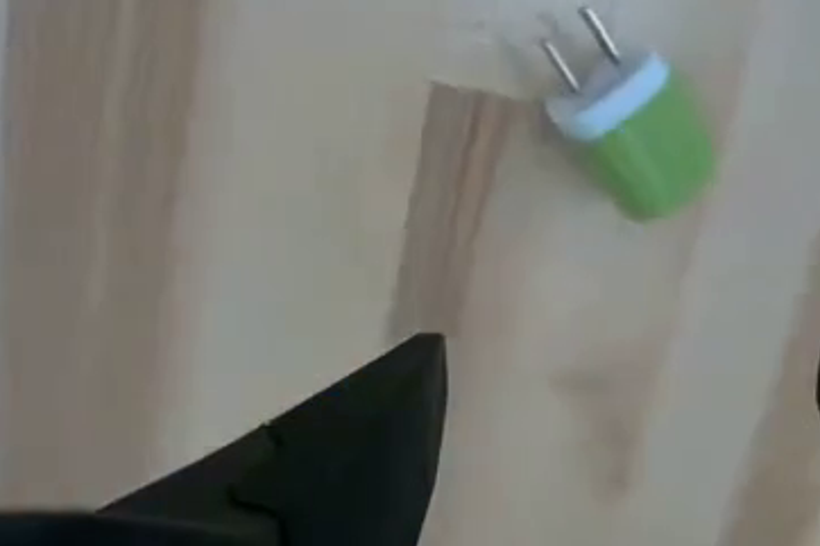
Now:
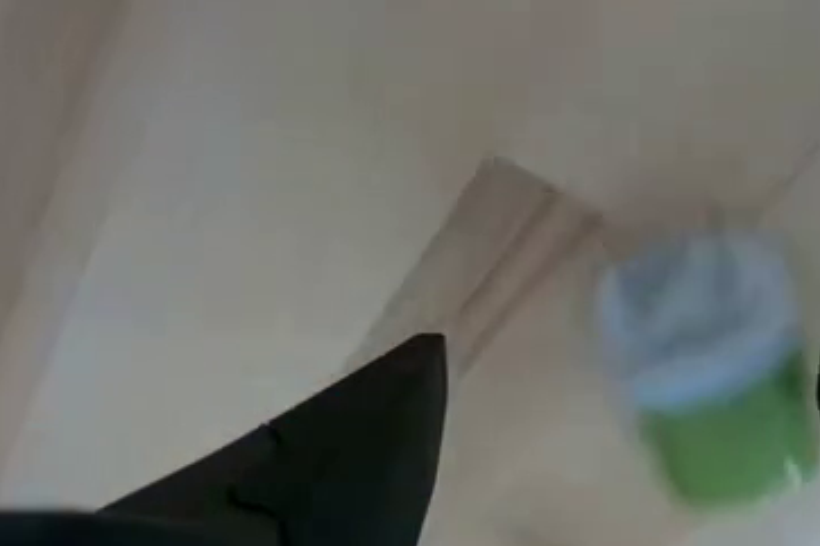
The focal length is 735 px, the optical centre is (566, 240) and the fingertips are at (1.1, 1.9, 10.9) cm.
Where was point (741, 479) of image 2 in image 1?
[696, 159]
